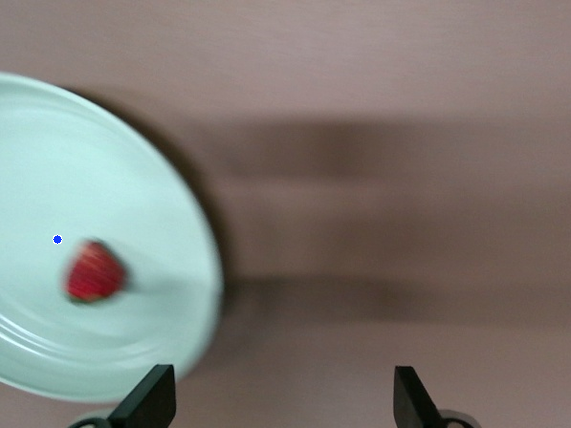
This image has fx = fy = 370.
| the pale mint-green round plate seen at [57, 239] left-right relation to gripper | Left. |
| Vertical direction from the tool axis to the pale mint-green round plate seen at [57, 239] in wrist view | Up. |
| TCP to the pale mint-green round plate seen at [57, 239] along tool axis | 6.4 cm. |
